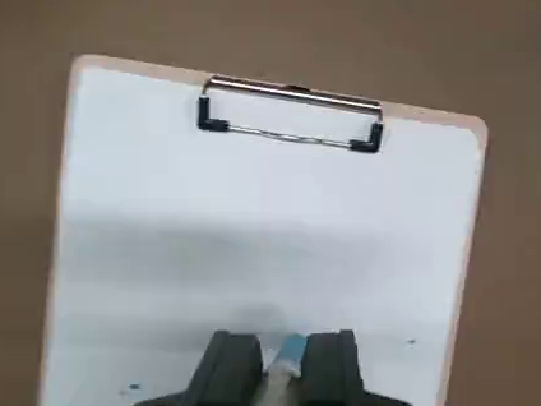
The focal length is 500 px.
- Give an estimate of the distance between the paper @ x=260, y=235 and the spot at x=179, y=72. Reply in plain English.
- It comes to 9.3 centimeters.
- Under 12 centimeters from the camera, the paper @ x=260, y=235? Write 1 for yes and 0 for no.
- 0
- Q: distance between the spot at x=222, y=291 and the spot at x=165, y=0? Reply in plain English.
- Roughly 15.0 centimeters.
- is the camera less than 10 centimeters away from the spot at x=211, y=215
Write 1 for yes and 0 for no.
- 0
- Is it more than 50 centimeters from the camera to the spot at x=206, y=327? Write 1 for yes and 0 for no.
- 0
